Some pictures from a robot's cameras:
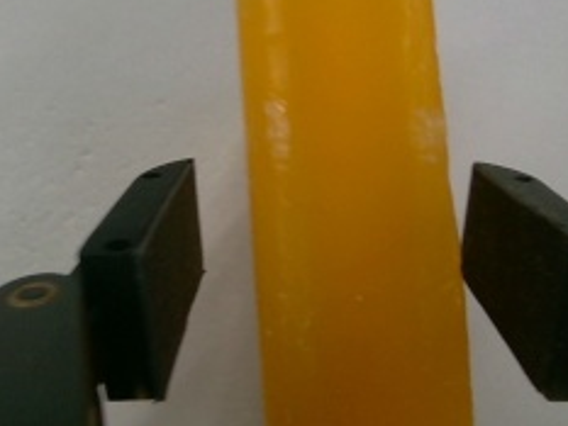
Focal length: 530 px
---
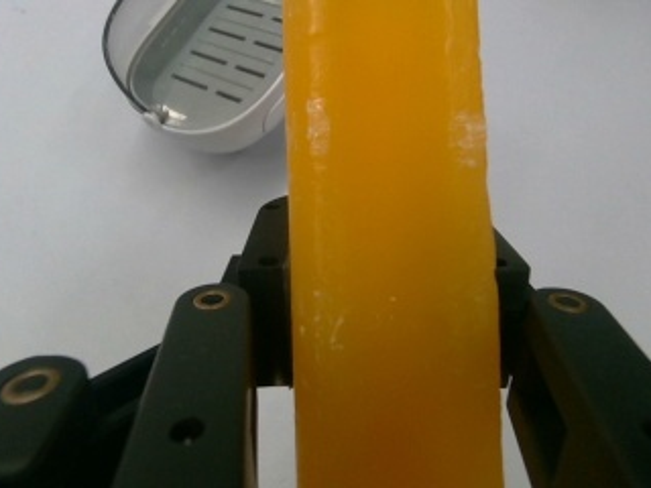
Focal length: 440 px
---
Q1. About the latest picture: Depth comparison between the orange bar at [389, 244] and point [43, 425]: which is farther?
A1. orange bar at [389, 244]

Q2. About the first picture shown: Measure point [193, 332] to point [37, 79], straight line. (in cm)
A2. 8.0

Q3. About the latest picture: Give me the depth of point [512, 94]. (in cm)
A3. 25.1

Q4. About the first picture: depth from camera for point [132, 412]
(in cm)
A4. 13.4

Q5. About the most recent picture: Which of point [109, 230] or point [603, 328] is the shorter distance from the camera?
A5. point [603, 328]

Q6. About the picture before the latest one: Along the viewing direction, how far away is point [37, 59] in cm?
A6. 14.4

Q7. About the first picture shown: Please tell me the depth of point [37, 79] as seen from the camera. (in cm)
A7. 14.4

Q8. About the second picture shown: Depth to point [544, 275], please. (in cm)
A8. 22.5

